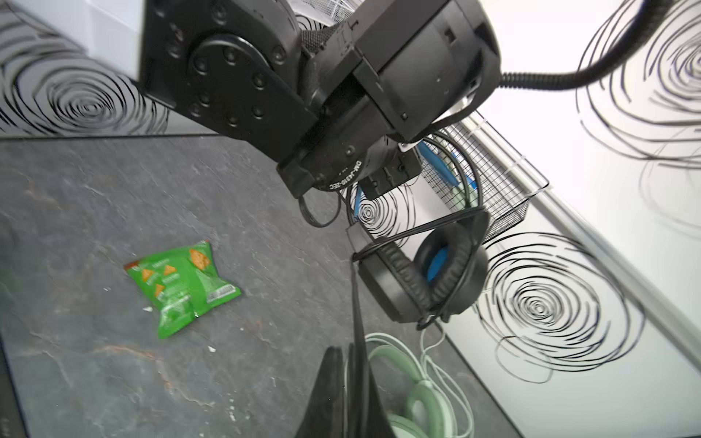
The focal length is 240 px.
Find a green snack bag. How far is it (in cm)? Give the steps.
Pixel: (176, 277)
Endpoints: (167, 250), (200, 315)
Span in the image = sqrt((200 - 167)^2 + (315 - 250)^2) = 73 px
Physical span ≈ 12.1 cm
Distance = focal length * physical span / span in the image = 240 * 12.1 / 73 = 39.8 cm
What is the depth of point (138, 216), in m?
0.463
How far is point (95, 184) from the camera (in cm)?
45.6
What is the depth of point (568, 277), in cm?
54.0
